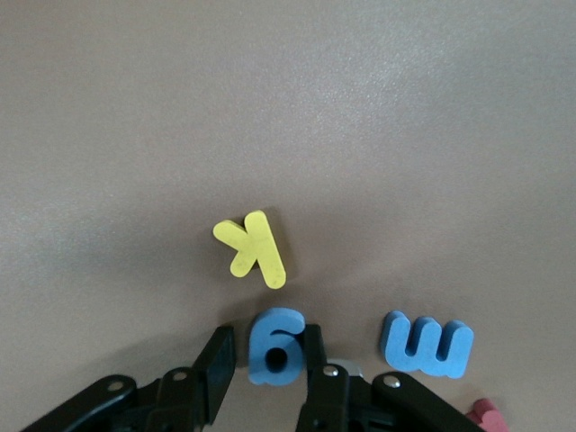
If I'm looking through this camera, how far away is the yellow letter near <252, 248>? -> It's about 14.3 cm away.
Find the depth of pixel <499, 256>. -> 15.1 cm or so.
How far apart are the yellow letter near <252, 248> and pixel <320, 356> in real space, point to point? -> About 4.9 cm.
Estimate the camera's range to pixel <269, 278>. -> Estimated at 14.5 cm.
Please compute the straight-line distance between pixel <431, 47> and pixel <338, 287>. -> 10.6 cm or so.
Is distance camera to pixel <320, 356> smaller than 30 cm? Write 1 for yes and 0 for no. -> 1
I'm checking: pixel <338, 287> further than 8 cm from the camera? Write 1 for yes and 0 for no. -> 1
